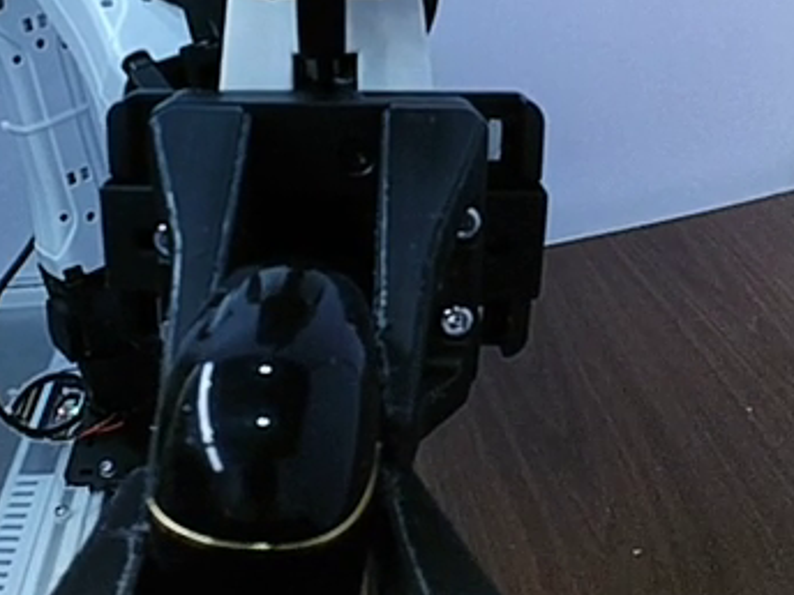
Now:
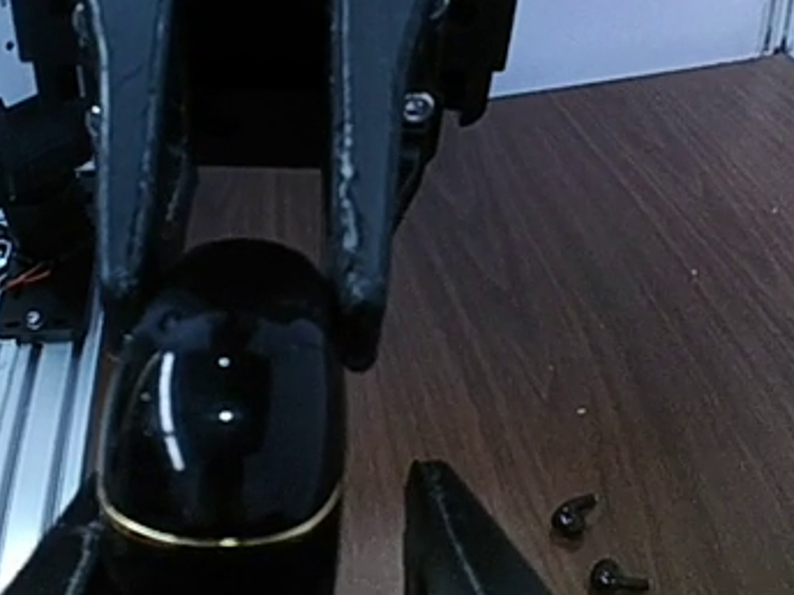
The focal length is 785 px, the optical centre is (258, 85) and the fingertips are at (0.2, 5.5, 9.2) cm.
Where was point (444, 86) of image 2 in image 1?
[483, 306]
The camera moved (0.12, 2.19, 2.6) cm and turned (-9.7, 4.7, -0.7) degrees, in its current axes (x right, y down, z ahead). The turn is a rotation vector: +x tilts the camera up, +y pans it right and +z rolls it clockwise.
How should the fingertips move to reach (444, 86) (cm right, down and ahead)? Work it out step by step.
In image 1: (483, 306)
Lens distortion: too large to triangulate
Estimated depth ≈ 15.9 cm
Right of the camera = (x - centre x) × depth / focal length = (444 - 258) × 15.9 / 785 = 3.8 cm
Down from the camera = (y - centre y) × depth / focal length = (86 - 85) × 15.9 / 785 = 0.0 cm
Offset = (right, down, depth) - fingertips = (3.8, 0.0, 15.9) - (0.2, 5.5, 9.2) = (3.6, -5.5, 6.7) cm
Would the fingertips close on that exact spot? no
